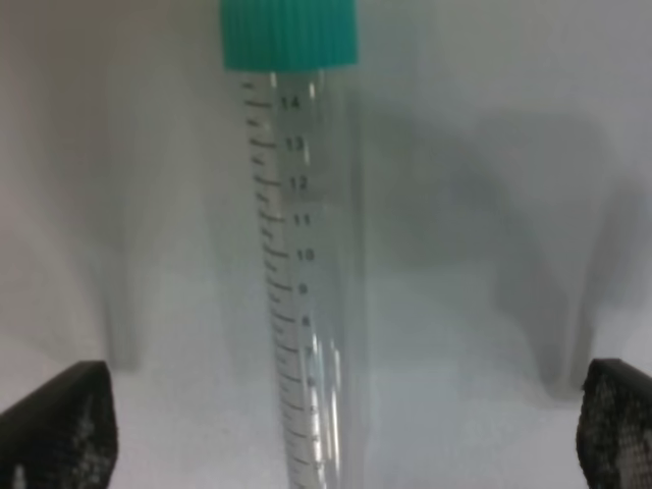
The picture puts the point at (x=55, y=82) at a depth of 11.0 cm.
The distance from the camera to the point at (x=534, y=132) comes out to 11.2 cm.
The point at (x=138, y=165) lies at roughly 11.5 cm from the camera.
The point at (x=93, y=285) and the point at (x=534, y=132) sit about 8.9 cm from each other.
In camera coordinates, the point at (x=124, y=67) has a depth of 10.9 cm.
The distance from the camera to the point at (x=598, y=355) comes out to 12.7 cm.
